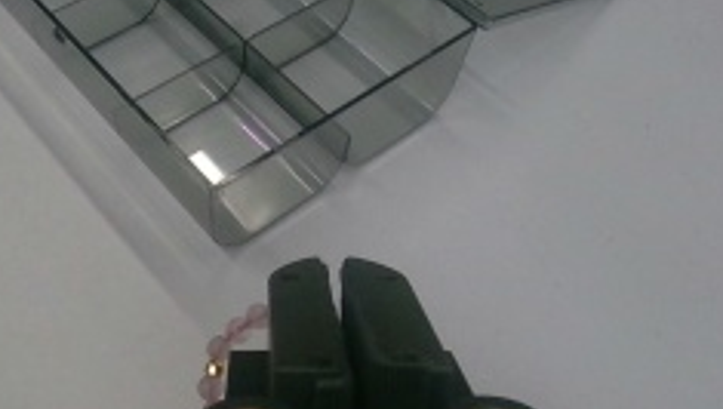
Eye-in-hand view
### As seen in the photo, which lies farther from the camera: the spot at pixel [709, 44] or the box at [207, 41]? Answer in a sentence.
From the camera's viewpoint, the farther of the spot at pixel [709, 44] and the box at [207, 41] is the spot at pixel [709, 44].

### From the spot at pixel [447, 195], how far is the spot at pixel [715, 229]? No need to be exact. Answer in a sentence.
The vector from the spot at pixel [447, 195] to the spot at pixel [715, 229] has a length of 0.10 m.

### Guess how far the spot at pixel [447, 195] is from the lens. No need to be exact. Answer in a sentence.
The distance between the lens and the spot at pixel [447, 195] is 0.27 m.

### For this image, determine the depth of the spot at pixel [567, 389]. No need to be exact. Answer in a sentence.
From the lens, the spot at pixel [567, 389] is about 0.23 m away.

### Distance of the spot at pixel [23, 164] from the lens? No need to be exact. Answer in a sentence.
Along the camera's viewing axis, the spot at pixel [23, 164] is 0.25 m out.

